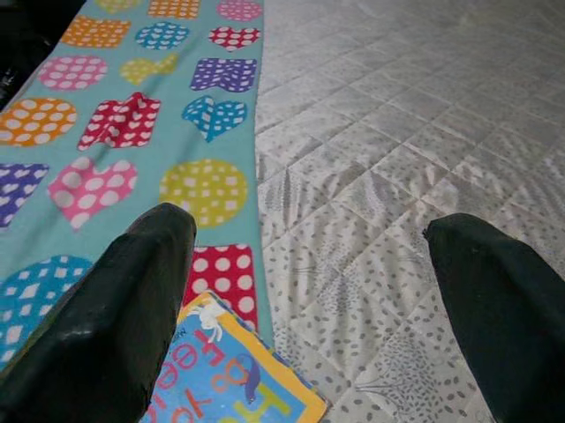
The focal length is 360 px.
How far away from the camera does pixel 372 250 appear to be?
1.618 ft

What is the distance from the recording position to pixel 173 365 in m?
0.369

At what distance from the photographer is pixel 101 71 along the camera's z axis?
29.12 inches

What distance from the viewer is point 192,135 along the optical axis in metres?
0.623

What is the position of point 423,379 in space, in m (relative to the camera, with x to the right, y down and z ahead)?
(0.149, 0.182, 0.386)

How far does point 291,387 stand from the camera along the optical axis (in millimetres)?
364

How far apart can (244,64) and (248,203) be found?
0.409 meters

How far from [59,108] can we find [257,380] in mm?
598

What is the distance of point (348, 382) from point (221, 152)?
1.288ft

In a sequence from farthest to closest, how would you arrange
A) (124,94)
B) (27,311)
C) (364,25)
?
(364,25)
(124,94)
(27,311)

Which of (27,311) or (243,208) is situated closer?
(27,311)

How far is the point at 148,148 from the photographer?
595 mm

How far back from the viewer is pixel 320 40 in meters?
0.901

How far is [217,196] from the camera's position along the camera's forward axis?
53.5 cm

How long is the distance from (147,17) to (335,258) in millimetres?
811

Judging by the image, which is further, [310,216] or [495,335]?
[310,216]

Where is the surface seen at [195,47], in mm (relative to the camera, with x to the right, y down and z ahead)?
(-204, -376, 831)

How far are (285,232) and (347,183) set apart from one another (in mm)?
142

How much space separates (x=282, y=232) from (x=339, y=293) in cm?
11.6

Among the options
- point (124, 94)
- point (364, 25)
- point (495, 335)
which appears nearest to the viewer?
point (495, 335)

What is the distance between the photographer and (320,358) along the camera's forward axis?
39.6 centimetres

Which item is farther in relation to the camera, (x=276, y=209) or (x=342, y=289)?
(x=276, y=209)

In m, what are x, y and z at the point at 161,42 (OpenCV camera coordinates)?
(-0.282, -0.387, 0.832)
